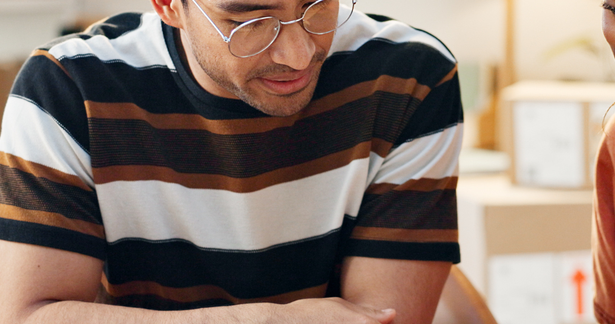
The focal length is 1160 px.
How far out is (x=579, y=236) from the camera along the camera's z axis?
8.62ft

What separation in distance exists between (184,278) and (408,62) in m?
0.37

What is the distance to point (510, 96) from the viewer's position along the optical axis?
8.78ft

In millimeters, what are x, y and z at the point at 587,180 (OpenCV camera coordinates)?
(655, 45, 2667)

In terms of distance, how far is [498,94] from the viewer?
3.17m

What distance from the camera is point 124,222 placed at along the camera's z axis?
1372mm

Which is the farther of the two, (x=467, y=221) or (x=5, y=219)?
(x=467, y=221)

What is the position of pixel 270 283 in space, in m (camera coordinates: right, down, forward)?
(-0.04, 0.15, 1.40)

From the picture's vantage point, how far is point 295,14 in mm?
1294

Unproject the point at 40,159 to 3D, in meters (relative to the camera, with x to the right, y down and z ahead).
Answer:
(-0.29, 0.00, 1.32)

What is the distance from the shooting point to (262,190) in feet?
4.50

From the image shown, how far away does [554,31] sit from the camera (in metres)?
3.18

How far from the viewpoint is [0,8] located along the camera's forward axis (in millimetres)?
3345

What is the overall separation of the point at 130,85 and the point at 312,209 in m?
0.26

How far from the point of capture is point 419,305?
4.24ft

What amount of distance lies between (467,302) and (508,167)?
1.44 metres

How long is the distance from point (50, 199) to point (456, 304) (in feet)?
1.64

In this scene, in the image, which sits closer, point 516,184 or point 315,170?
point 315,170

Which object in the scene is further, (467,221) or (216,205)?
(467,221)

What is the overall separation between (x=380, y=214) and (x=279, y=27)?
0.24 m

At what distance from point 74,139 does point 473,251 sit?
1509mm
